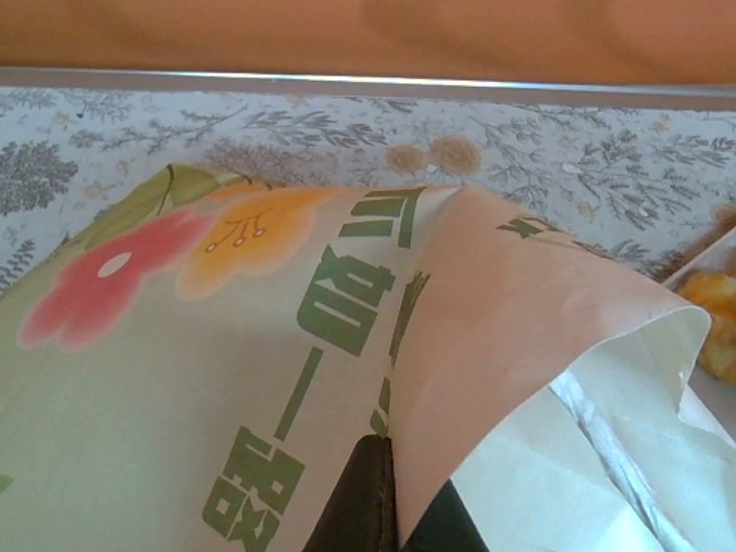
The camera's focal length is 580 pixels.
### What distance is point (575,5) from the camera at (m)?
Around 0.465 m.

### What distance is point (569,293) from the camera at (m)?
Around 0.097 m.

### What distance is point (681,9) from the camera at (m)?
Around 0.478 m.

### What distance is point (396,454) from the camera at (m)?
Around 0.083 m.

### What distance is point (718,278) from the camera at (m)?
Around 0.387 m.

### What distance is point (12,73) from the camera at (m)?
Around 0.444 m.

